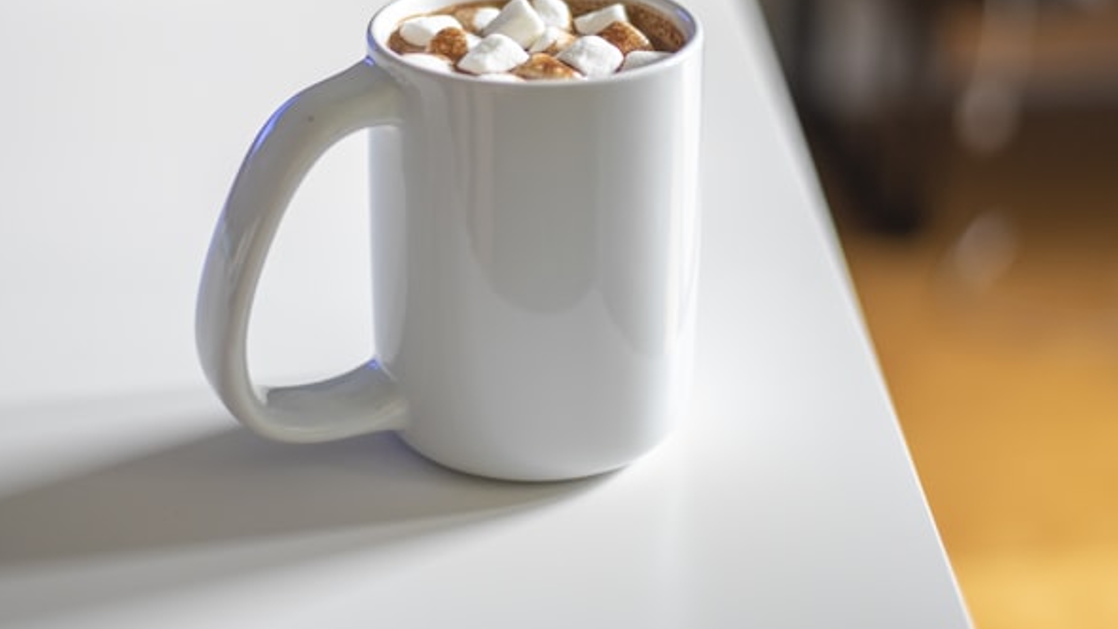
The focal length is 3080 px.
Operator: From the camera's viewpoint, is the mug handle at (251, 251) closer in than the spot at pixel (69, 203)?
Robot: Yes
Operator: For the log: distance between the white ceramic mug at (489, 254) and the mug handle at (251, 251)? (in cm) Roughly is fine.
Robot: Approx. 6 cm
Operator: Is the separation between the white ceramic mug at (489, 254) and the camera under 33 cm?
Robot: No
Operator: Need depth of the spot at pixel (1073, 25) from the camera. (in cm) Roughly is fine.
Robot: Approx. 178 cm
